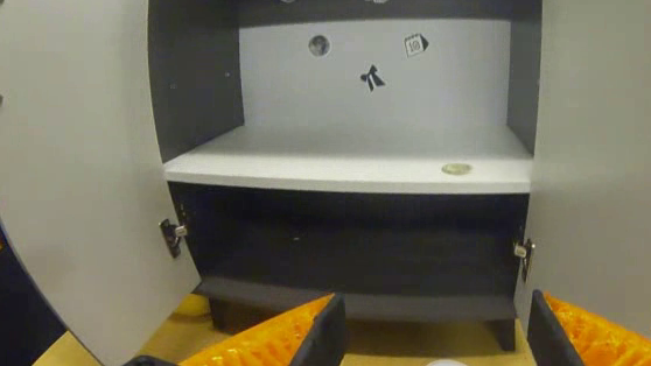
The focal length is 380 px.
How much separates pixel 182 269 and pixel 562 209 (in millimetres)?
468

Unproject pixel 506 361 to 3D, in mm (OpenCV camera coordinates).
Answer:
(237, 309, 443)

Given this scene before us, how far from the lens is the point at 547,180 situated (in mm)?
279

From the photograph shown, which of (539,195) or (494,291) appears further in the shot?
(494,291)

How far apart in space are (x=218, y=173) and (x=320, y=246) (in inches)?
9.80

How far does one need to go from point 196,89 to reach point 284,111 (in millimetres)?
180

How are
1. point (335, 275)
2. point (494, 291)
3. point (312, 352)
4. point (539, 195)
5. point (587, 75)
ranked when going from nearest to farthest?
point (312, 352) → point (587, 75) → point (539, 195) → point (494, 291) → point (335, 275)

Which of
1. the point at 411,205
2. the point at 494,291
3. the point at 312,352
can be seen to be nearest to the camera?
the point at 312,352

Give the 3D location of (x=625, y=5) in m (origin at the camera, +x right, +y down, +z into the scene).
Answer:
(0.150, -0.106, 0.125)

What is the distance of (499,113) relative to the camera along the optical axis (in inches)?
22.40

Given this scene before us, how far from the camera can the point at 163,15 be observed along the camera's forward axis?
1.374 ft

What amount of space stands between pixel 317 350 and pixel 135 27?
43.2 centimetres

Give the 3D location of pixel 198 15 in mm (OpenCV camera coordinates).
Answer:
(-213, -272, 497)

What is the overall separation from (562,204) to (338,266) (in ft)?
1.209

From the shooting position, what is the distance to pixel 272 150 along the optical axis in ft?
1.664

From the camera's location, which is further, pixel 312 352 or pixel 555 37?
pixel 555 37

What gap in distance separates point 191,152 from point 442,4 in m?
0.470

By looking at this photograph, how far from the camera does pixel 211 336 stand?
55.0 cm

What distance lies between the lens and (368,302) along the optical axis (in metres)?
0.471

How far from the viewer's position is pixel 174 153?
1.617 ft

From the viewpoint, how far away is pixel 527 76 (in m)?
0.431

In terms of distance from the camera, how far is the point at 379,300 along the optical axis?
47.1cm

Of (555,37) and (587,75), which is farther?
(555,37)
